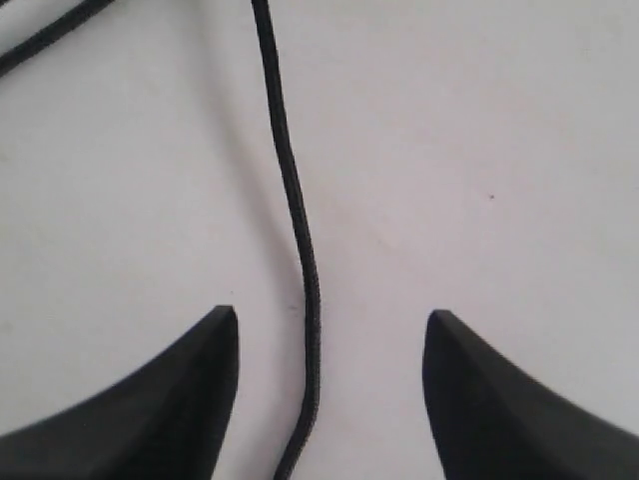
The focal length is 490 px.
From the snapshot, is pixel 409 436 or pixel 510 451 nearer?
pixel 510 451

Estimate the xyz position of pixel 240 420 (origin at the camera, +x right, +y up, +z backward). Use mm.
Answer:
(-34, -88, -218)

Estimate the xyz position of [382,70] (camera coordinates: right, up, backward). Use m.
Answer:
(0.028, 0.065, -0.213)

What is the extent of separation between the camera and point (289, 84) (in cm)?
21.1

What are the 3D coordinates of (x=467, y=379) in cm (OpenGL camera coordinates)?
(2.7, -2.9, -9.0)

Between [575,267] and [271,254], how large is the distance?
0.446 ft

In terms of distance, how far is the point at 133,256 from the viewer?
212 mm

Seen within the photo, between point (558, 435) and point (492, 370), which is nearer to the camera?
point (558, 435)

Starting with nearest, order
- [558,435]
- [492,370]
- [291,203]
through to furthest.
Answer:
[558,435]
[492,370]
[291,203]

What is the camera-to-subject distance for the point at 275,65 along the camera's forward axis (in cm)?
20.9

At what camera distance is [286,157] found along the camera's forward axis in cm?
21.2

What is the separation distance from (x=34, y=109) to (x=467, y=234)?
19.2 cm

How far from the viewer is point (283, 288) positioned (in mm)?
216

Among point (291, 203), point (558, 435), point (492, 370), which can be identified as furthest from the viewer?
point (291, 203)

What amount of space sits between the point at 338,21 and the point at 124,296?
0.490ft

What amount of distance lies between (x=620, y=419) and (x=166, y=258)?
0.709 ft

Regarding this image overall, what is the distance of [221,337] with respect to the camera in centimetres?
10.1

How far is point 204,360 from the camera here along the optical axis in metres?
0.090

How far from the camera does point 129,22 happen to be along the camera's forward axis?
207mm

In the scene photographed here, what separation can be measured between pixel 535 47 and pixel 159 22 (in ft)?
0.530

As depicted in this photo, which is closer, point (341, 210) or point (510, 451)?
point (510, 451)

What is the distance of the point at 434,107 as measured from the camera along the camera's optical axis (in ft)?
0.705

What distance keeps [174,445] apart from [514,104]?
0.198 m
